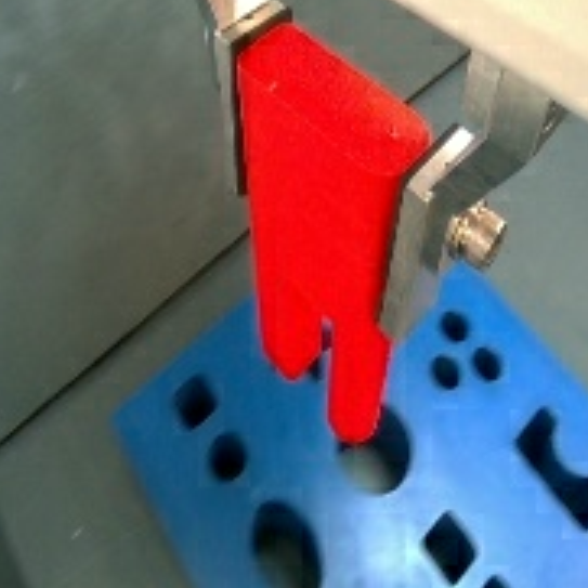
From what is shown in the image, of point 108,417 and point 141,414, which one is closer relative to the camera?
point 141,414

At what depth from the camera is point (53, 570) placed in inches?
11.57

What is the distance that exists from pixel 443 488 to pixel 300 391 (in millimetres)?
89

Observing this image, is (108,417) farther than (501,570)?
Yes

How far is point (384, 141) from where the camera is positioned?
11.4 cm

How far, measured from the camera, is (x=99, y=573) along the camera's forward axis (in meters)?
0.294

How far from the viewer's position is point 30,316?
0.329 meters

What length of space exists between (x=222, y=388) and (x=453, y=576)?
0.154 meters

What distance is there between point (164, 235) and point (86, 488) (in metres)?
0.141

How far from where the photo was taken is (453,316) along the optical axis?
1.063 feet

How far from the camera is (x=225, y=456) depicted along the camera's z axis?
0.297 meters

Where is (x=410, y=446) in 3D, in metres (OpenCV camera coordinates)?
(0.066, 0.065, 0.283)

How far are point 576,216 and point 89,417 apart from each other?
40.0 cm

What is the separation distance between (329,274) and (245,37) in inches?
1.98

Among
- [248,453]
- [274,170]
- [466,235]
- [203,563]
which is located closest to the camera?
[466,235]

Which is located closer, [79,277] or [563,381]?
[563,381]

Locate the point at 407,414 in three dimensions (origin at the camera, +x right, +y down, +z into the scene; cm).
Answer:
(6.5, 5.2, 29.0)

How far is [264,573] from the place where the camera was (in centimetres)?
29.2

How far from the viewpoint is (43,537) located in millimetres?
302

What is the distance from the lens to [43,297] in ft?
1.088

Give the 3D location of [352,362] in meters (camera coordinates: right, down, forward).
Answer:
(0.018, 0.016, 0.153)

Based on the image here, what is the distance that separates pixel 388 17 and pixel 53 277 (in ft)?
1.078

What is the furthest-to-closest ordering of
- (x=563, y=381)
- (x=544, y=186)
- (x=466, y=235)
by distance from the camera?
1. (x=544, y=186)
2. (x=563, y=381)
3. (x=466, y=235)
